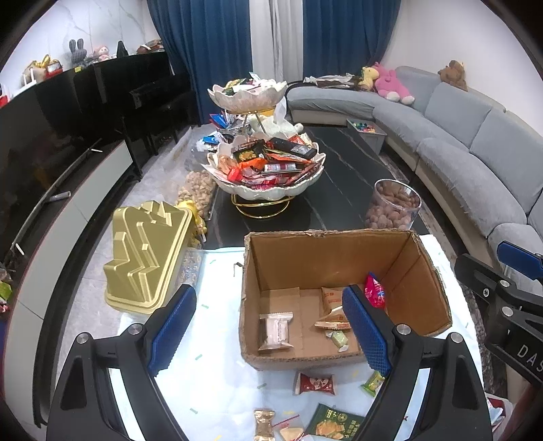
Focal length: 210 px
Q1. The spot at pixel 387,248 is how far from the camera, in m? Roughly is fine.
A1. 0.27 meters

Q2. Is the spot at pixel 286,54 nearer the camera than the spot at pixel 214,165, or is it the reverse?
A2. the spot at pixel 214,165

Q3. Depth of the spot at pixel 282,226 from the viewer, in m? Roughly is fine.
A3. 0.47 meters

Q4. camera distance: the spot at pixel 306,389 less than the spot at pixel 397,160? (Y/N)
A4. Y

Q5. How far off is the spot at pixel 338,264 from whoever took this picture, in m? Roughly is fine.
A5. 0.29 meters

